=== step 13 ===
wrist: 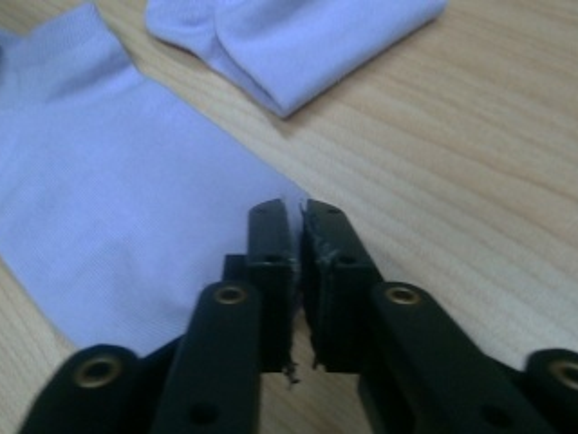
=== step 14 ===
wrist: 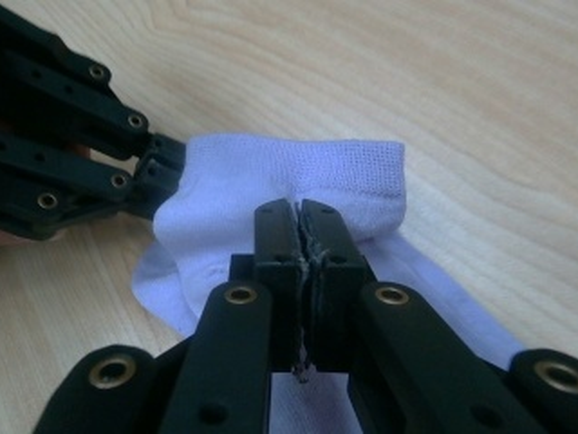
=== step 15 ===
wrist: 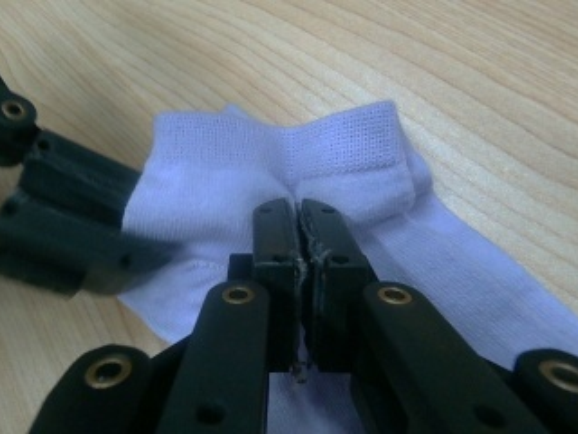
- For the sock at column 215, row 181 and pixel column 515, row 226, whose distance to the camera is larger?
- pixel column 515, row 226
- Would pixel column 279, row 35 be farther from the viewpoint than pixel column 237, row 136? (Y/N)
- Y
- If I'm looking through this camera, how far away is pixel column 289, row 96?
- 14.0 centimetres
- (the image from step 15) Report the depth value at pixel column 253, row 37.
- 15.6 centimetres
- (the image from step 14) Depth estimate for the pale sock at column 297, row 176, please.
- 10.2 centimetres
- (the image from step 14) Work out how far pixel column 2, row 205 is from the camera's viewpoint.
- 10.1 centimetres
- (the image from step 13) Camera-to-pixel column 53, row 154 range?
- 13.7 centimetres
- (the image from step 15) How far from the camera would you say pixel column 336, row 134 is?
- 10.2 centimetres
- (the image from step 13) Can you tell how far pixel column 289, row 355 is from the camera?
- 7.8 centimetres
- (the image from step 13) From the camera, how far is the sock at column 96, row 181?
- 13.3 centimetres
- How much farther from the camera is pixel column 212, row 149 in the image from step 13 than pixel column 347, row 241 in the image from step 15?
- 6.0 centimetres
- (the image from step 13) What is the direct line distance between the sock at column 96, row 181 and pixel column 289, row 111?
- 7.3 centimetres
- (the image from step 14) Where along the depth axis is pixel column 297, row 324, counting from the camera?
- 7.8 centimetres
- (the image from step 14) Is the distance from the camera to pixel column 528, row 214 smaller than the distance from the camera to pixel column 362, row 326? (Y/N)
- N
